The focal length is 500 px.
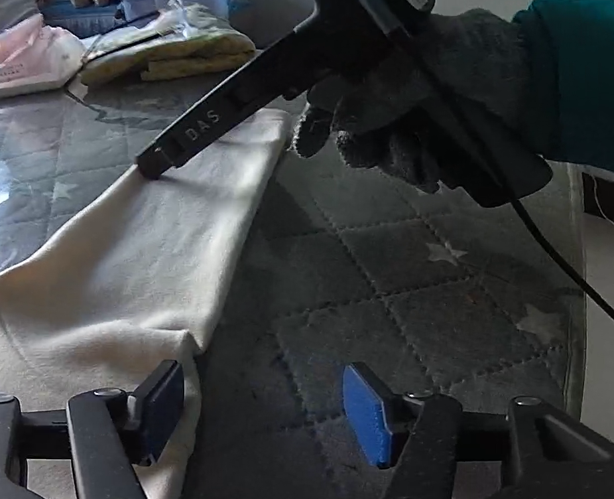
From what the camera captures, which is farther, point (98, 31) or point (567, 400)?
point (98, 31)

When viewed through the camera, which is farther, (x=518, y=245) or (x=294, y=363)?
(x=518, y=245)

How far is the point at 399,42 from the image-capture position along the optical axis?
0.173 meters

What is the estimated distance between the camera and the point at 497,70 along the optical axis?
0.195 meters

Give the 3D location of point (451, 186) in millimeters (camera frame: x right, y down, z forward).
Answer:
(72, -31, 239)

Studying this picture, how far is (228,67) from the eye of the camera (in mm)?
486

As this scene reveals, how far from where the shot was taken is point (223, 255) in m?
0.219

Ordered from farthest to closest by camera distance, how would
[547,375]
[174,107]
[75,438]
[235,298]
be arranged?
1. [174,107]
2. [235,298]
3. [547,375]
4. [75,438]

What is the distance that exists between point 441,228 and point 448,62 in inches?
3.97

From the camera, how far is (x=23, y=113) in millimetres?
412

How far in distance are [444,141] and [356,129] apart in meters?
0.042

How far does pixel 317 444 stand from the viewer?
16.0 centimetres

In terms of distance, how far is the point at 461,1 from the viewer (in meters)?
1.362

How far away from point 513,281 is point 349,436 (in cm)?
12.3

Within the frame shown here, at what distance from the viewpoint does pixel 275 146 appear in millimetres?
308

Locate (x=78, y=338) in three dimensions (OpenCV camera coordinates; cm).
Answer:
(-8.7, 3.4, 17.3)

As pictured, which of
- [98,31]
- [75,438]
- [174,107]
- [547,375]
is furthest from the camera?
[98,31]

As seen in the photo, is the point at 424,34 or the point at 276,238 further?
the point at 276,238

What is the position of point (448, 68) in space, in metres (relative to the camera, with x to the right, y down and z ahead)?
(0.061, -0.076, 0.194)

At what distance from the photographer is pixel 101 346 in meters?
0.169

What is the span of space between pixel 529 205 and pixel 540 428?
0.239 m

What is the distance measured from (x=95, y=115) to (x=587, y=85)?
0.377m

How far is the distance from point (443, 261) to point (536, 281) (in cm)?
5.1
